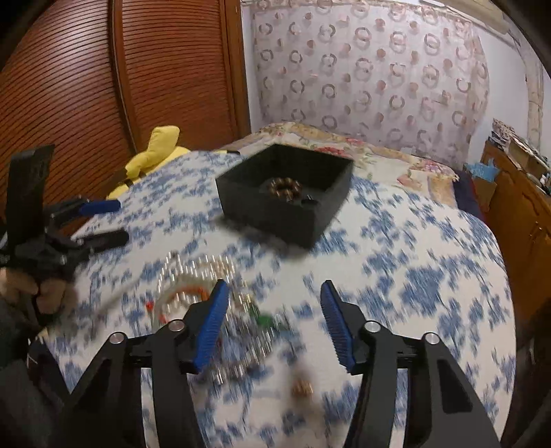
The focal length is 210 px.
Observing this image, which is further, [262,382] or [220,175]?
[220,175]

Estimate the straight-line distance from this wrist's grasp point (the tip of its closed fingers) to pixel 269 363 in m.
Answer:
0.065

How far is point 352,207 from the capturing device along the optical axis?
271 millimetres

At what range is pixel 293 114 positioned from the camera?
1.969 m

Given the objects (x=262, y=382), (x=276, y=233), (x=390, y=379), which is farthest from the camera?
(x=276, y=233)

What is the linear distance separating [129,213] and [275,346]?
12.57 inches

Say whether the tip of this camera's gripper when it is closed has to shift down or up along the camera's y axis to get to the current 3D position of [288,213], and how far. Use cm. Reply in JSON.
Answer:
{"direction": "up", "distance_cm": 5.5}

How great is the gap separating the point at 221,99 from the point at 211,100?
8.9 cm

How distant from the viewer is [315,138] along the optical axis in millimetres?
1258

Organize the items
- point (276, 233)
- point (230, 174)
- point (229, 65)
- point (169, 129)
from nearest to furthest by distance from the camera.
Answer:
point (276, 233), point (230, 174), point (169, 129), point (229, 65)

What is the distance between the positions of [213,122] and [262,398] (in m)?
1.313

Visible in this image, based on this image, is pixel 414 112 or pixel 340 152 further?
pixel 414 112

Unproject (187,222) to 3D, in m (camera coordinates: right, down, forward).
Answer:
(-0.117, -0.013, 0.272)

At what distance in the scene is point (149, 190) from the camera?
355 mm

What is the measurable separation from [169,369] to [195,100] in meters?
1.228

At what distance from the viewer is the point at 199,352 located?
6.8 centimetres

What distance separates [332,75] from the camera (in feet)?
4.985

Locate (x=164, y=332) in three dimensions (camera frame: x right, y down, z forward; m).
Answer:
(-0.044, 0.040, 0.070)

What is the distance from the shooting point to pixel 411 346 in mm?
63

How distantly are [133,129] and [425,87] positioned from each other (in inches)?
83.82

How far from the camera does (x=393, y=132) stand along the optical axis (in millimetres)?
1597

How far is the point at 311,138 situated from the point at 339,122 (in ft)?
2.692

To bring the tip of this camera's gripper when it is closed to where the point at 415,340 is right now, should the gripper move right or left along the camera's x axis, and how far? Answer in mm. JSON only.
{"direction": "right", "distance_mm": 57}

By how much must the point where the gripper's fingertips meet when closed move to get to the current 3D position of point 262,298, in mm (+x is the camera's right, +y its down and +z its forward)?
(-12, 23, 55)

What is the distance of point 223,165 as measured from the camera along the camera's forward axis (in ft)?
1.300

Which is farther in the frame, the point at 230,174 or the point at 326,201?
the point at 230,174

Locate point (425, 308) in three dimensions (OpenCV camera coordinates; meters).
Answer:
(0.144, 0.073, 0.155)
